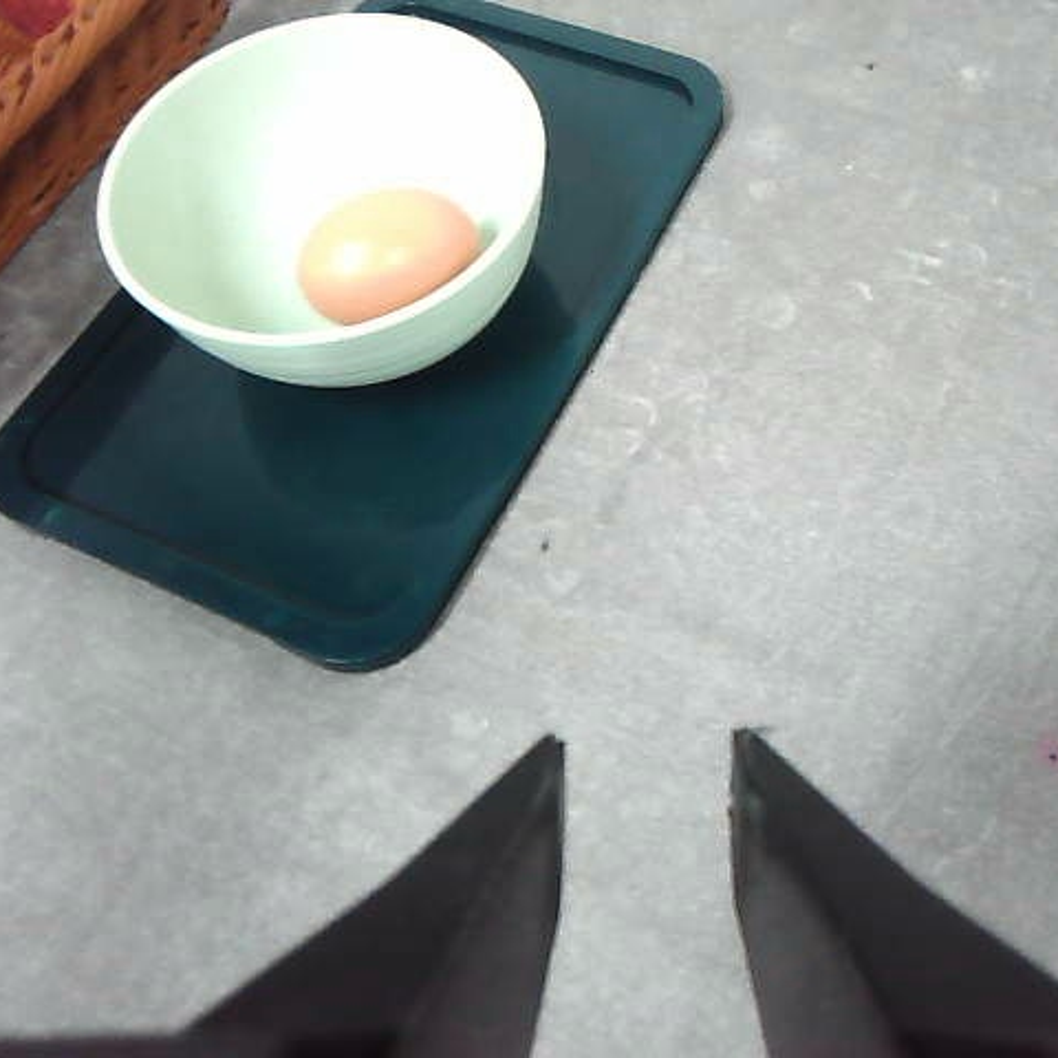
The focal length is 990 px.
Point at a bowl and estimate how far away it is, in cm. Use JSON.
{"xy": [309, 115], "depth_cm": 34.3}
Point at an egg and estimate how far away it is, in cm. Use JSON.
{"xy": [393, 243], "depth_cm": 31.8}
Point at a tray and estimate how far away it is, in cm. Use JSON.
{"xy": [325, 516], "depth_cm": 31.4}
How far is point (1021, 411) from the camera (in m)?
0.325
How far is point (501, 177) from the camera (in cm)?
32.7
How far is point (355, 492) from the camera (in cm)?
31.7
